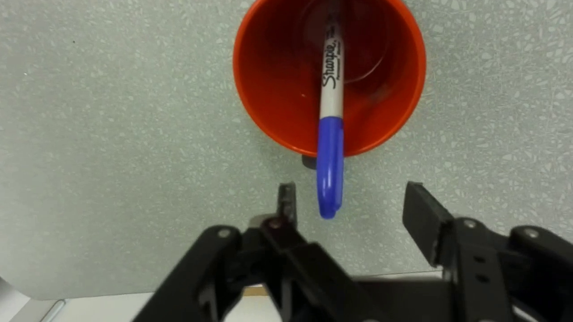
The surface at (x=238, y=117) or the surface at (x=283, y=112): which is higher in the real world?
The surface at (x=283, y=112)
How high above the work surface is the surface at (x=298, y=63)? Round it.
2 cm
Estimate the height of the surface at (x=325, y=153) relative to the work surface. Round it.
10 cm
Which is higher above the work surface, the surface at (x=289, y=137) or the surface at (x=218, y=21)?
The surface at (x=289, y=137)
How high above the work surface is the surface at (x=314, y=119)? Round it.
6 cm
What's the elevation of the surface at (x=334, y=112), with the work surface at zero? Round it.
8 cm
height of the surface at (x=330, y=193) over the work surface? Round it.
11 cm
